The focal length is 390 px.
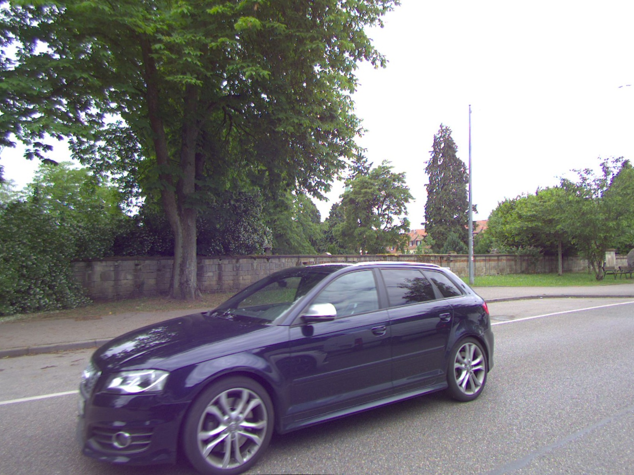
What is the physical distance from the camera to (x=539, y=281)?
19145 millimetres

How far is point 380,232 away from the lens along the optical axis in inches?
2212

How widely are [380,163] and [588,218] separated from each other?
36.0 m

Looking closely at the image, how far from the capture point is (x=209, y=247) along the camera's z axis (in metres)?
14.4

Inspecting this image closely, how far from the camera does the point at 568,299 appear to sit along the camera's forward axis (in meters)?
13.7

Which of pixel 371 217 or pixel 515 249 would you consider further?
pixel 371 217

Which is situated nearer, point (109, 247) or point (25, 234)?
point (25, 234)

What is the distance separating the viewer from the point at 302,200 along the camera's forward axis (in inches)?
1573

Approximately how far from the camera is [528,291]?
15.3 metres

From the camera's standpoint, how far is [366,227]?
51886 mm

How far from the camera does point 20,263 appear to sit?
9419 millimetres

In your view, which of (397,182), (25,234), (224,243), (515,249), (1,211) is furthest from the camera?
(397,182)

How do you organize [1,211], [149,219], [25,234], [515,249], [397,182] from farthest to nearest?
[397,182], [515,249], [149,219], [25,234], [1,211]

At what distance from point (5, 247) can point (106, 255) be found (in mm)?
3214

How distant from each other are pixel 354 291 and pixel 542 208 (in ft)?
87.2

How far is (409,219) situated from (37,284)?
56197 millimetres

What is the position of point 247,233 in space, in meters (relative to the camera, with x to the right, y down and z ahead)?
(-2.79, -0.15, 15.36)

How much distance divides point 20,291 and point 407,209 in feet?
170

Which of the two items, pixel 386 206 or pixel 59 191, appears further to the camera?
pixel 386 206

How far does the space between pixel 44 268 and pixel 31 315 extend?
1717mm

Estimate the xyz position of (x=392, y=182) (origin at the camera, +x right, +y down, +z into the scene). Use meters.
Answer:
(10.64, -7.50, 56.20)

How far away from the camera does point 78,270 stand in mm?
11991

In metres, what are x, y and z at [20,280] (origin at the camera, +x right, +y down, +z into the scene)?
(-7.23, 1.01, 9.12)
